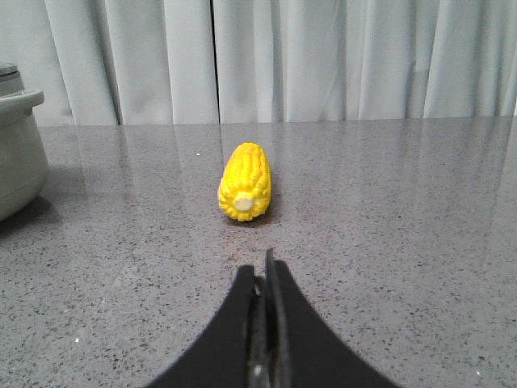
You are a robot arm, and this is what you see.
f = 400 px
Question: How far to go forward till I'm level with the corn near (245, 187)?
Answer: 0.237 metres

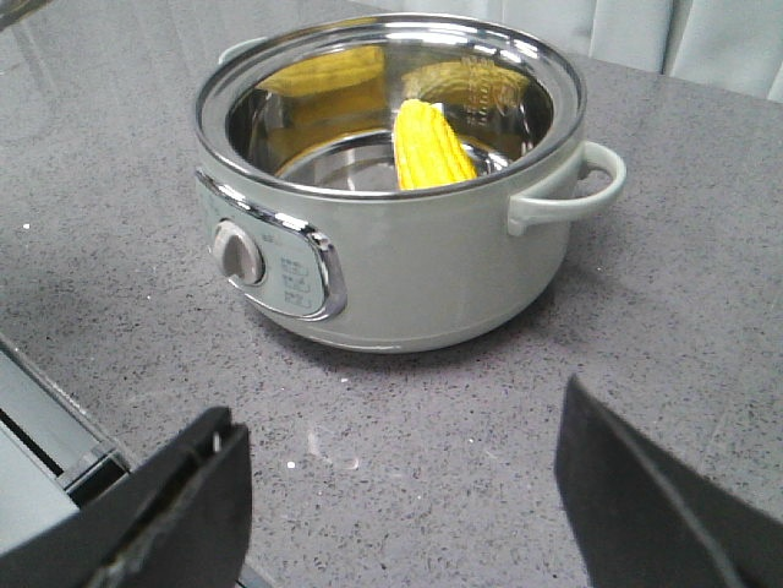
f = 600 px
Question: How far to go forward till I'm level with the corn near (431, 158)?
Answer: 0.295 metres

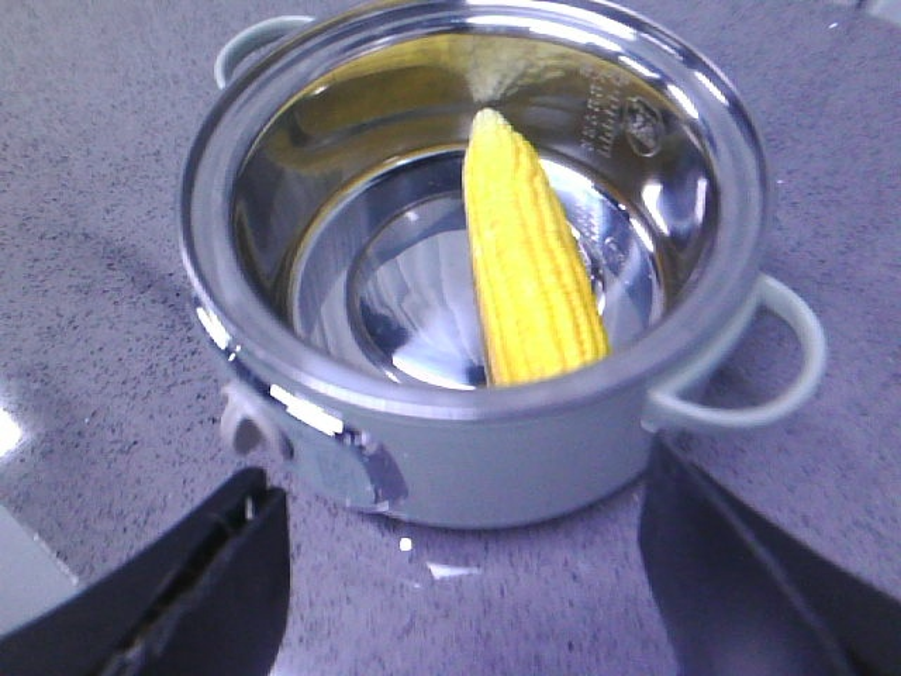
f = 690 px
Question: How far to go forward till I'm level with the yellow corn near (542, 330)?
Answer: 0.156 metres

